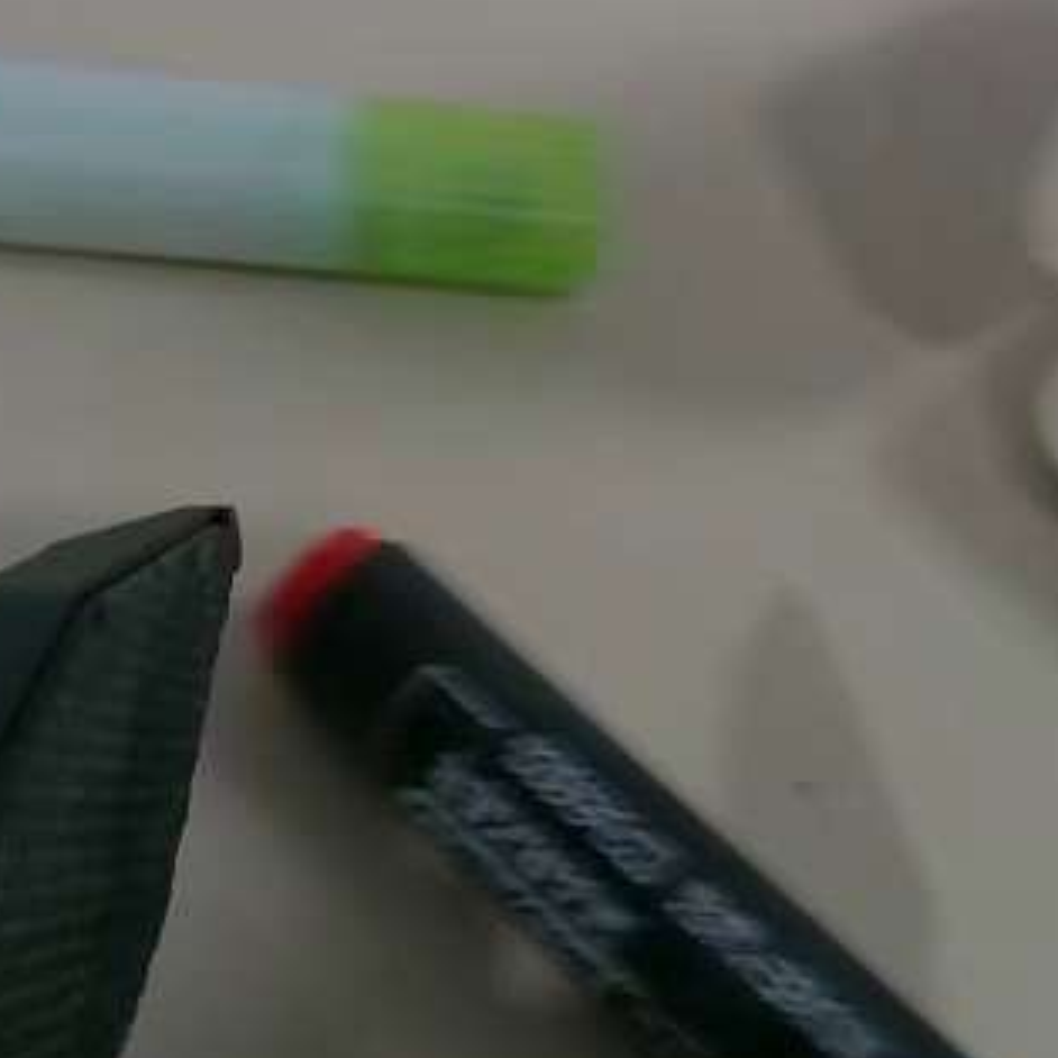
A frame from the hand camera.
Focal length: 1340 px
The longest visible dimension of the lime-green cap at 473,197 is three centimetres.
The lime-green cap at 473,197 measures two centimetres across.
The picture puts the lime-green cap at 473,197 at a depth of seventeen centimetres.
